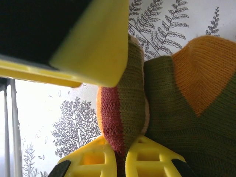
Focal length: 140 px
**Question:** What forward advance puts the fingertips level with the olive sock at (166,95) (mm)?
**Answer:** 13

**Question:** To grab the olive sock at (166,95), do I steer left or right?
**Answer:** right

